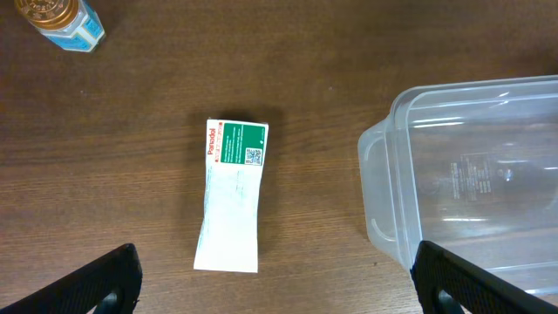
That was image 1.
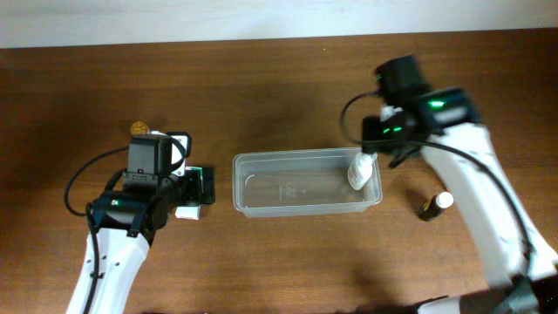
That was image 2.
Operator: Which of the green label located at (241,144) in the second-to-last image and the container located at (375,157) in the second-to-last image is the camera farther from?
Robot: container
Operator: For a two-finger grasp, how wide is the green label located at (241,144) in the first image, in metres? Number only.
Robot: 0.033
